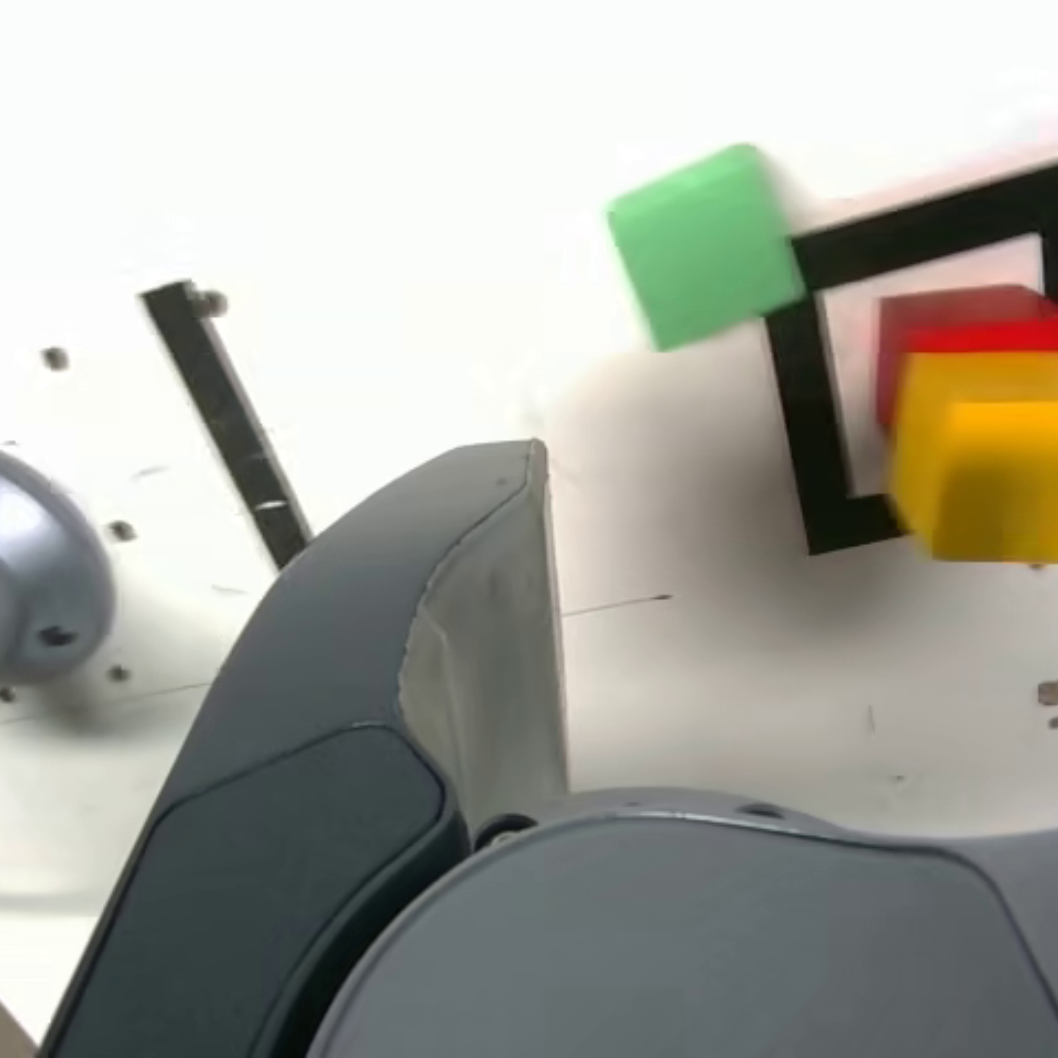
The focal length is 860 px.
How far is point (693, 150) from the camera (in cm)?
24.4
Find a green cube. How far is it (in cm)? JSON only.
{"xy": [704, 245], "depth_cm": 21.6}
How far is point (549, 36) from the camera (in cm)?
23.5
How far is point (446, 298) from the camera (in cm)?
27.0
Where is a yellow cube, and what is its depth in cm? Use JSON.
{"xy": [1008, 452], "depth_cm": 19.4}
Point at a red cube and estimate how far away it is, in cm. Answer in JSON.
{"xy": [964, 336], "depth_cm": 21.9}
